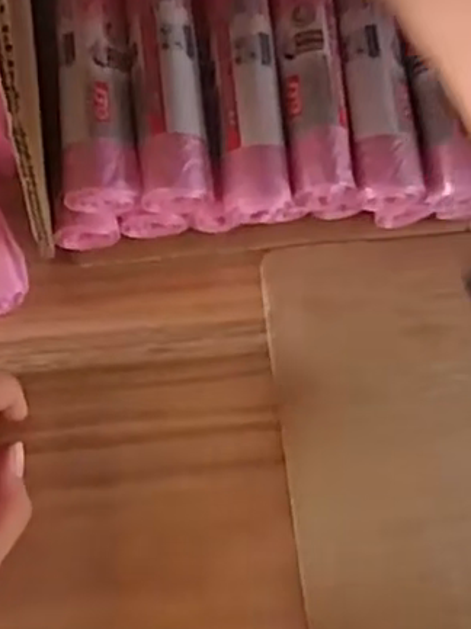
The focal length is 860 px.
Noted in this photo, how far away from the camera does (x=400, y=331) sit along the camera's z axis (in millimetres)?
385

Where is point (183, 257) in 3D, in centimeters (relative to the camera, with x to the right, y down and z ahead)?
(-2.4, -2.6, 40.5)

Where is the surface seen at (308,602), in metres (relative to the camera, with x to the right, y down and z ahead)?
(0.032, 0.126, 0.366)

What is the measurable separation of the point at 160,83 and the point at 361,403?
6.25 inches

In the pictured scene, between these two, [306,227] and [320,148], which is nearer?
[320,148]

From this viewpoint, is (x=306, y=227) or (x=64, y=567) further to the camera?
(x=306, y=227)

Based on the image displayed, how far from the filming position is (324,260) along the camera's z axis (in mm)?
401

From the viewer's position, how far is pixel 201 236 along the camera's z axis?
1.335ft

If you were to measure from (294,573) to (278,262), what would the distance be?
141 millimetres

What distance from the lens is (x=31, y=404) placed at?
369mm

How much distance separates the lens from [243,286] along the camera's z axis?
40.1 cm

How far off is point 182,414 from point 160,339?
0.036m

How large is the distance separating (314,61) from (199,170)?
6.4cm

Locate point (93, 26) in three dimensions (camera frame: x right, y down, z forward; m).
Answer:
(-0.057, -0.114, 0.357)

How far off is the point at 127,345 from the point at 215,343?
0.132 feet

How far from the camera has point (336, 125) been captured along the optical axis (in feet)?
1.174

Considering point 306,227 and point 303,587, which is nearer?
point 303,587

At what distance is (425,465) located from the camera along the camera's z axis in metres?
0.374

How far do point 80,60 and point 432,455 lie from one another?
22.0 cm

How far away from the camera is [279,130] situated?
0.357m

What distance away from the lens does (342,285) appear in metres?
0.396
